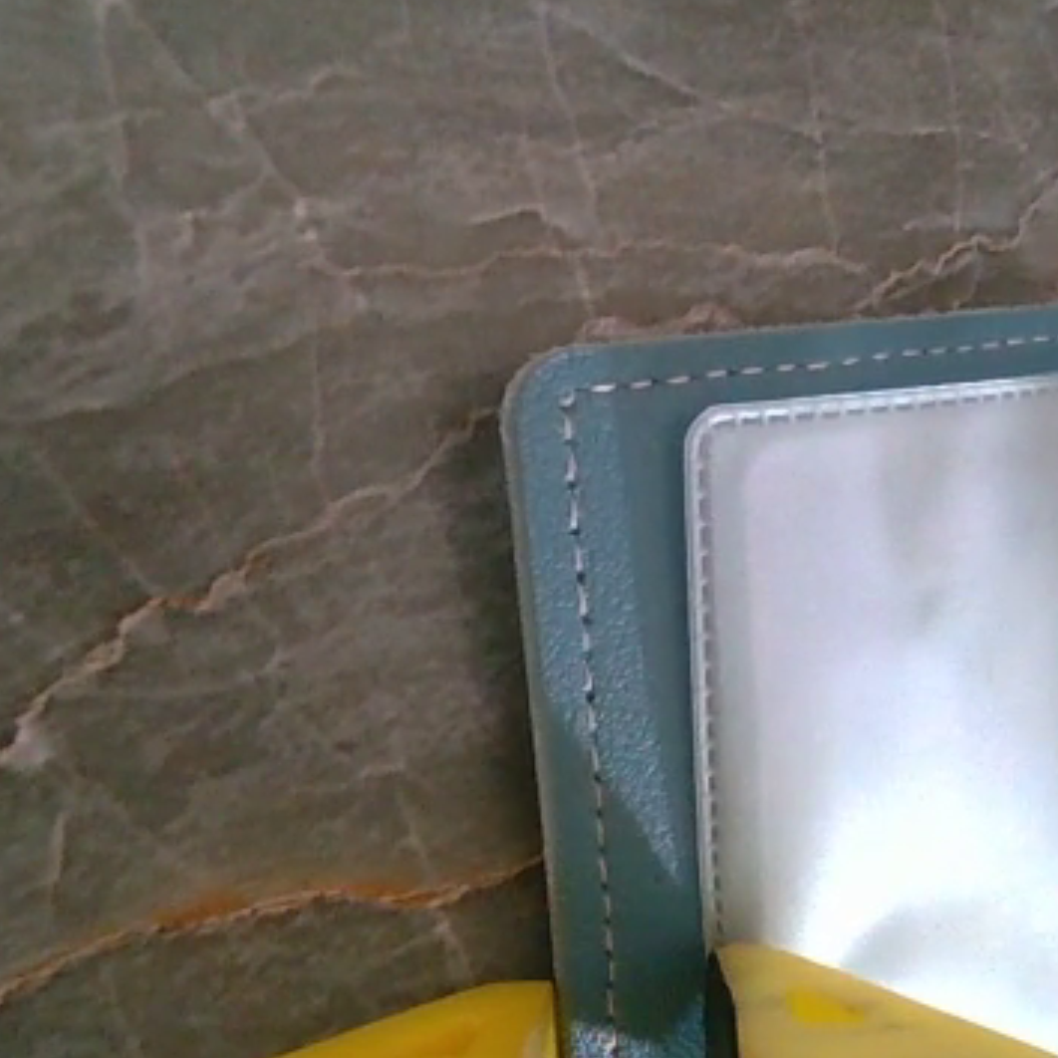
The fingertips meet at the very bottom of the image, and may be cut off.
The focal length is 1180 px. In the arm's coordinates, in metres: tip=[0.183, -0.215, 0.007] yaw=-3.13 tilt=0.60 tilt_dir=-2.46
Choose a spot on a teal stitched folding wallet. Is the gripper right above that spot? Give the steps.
Teal stitched folding wallet: pixel (590, 754)
Going straight down, the gripper lands at: (649, 1011)
Gap right in the picture ≈ -0.005 m
Gap up in the picture ≈ 0.022 m
Picture right, in the arm's axes = (cos(yaw), sin(yaw)) = (cos(-3.13), sin(-3.13)) = (-1.000, -0.012)
Picture up, in the arm's axes = (-sin(yaw), cos(yaw)) = (0.012, -1.000)
Move = gap right × picture right + gap up × picture up = -0.005 × (-1.000, -0.012) + 0.022 × (0.012, -1.000) = (0.005, -0.022) m
New position = tip + move = (0.183, -0.215) + (0.005, -0.022) = (0.188, -0.237) m
Distance to move = √(0.005² + (-0.022)²) = 0.023 m
Lined up (within 0.02 m)? 0.023 ≥ 0.02, so no
